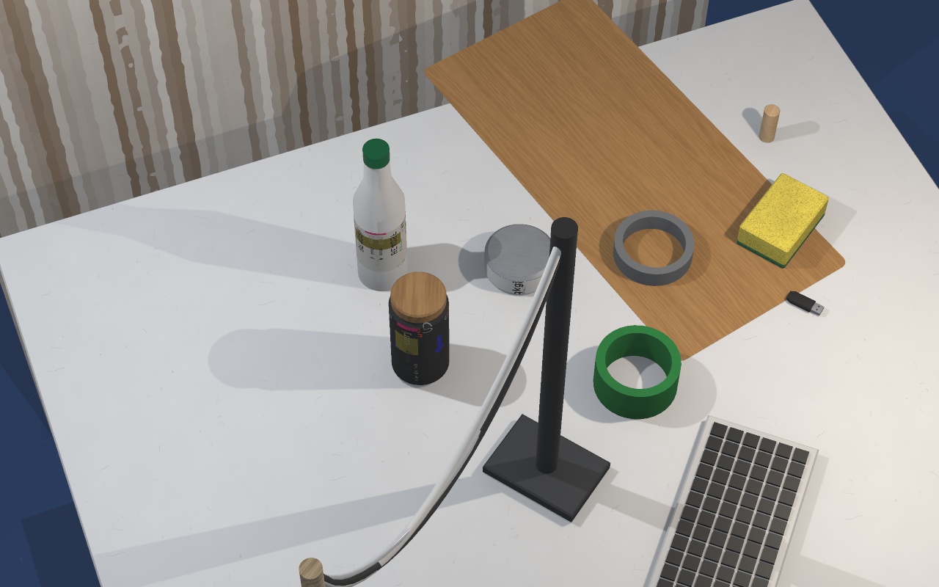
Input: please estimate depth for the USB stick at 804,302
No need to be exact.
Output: 2.3 m.
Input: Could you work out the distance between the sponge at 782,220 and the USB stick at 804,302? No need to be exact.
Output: 0.1 m.
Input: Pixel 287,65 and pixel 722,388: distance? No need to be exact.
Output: 0.8 m.
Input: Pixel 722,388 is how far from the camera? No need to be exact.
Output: 2.2 m.
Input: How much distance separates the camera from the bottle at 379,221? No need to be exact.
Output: 2.2 m.
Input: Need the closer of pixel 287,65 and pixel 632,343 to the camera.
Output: Pixel 632,343.
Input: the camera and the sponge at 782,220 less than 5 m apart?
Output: Yes.
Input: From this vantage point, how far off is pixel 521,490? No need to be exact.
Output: 2.1 m.
